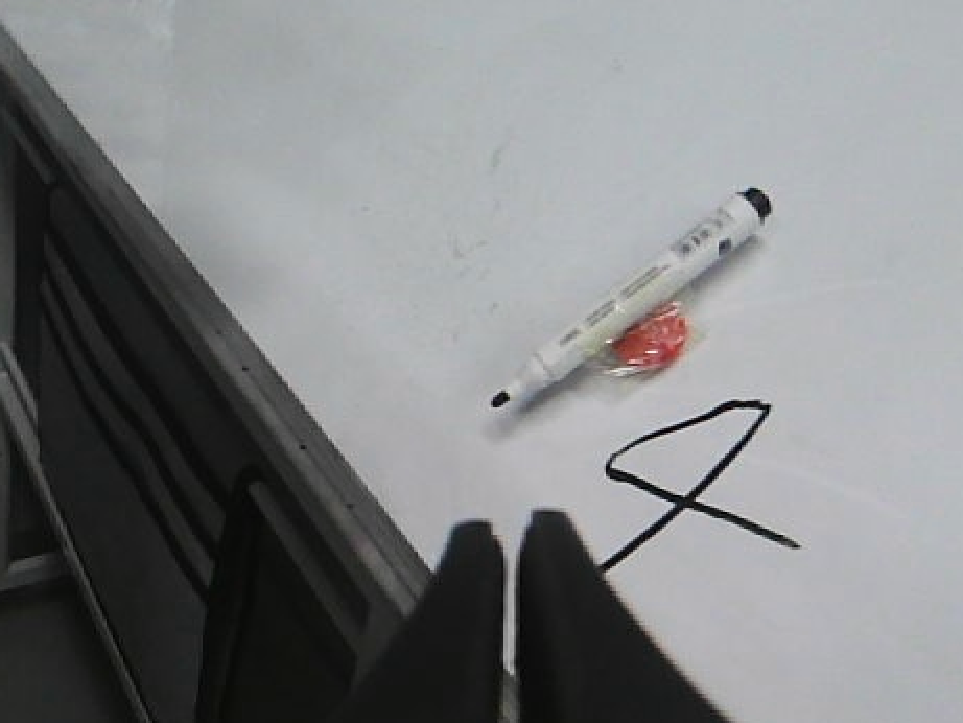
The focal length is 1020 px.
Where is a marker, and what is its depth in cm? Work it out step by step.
Position in the image: (740, 218)
Endpoints: (496, 406), (767, 197)
Apparent span = √((767 - 496)² + (406 - 197)²) = 342 px
Physical span ≈ 13.6 cm
Distance = focal length × physical span / apparent span = 1020 × 13.6 / 342 = 40.6 cm
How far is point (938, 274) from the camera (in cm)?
36.7
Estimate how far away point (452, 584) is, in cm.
9.4
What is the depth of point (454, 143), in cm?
51.0
